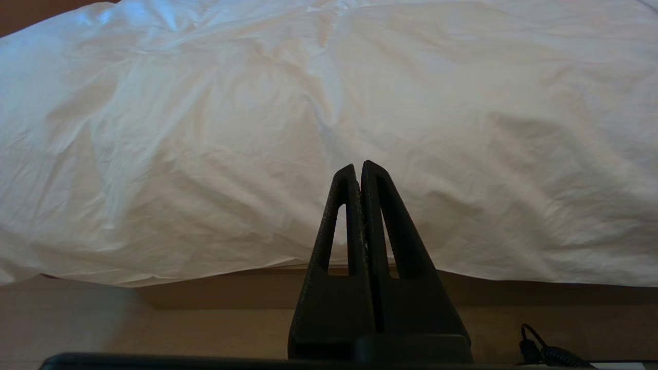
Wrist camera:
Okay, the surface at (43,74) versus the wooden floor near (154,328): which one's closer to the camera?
the surface at (43,74)

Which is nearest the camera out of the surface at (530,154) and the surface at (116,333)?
the surface at (530,154)

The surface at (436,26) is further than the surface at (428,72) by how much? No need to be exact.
11 centimeters

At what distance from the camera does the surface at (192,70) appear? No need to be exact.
47 centimeters

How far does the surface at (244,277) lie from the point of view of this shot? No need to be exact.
75 centimeters

